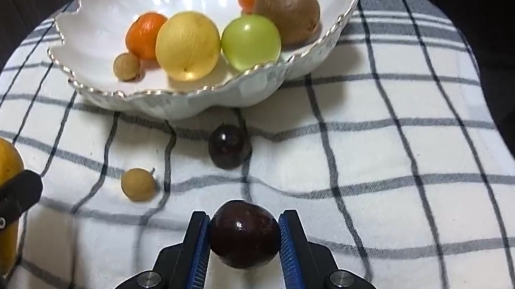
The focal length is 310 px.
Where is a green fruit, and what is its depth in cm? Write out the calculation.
Position in the image: (251, 39)
Edge pixels: (222, 49), (277, 32)
Apparent size = sqrt((277 - 222)**2 + (49 - 32)**2) = 58 px
Real size ~ 4.5 cm
Distance from the camera = focal length * real size / apparent size = 310 * 4.5 / 58 = 24.1 cm
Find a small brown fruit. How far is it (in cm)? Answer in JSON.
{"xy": [138, 186], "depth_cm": 19.5}
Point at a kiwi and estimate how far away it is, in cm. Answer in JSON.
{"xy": [285, 3], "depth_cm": 24.2}
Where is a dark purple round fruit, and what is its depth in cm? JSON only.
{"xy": [243, 233], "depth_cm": 10.4}
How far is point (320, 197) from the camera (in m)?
0.197
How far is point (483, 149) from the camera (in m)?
0.201
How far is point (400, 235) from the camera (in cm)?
17.4
